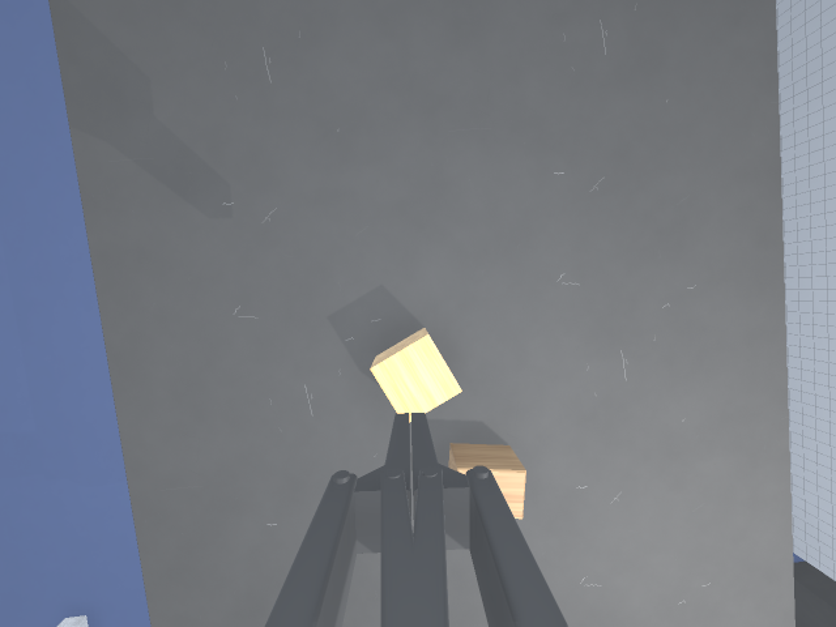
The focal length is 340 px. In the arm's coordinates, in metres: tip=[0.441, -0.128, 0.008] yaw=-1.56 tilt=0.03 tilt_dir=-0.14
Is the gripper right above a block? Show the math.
Block: at (414, 375)
Spot straight below the gripper: (408, 376)
Error right in the picture ≈ 0.005 m
Error up in the picture ≈ 0.001 m
Picture right, in the arm's axes = (cos(yaw), sin(yaw)) = (cos(-1.56), sin(-1.56)) = (0.011, -1.000)
Picture up, in the arm's axes = (-sin(yaw), cos(yaw)) = (1.000, 0.011)
Move = error right · picture right + error up · picture up = 0.005 · (0.011, -1.000) + 0.001 · (1.000, 0.011) = (0.001, -0.005) m
Goal = tip + move = (0.441, -0.128) + (0.001, -0.005) = (0.442, -0.133) m
Length of the move = √(0.001² + (-0.005)²) = 0.005 m
Lined up (within 0.02 m)? 0.005 < 0.02, so yes
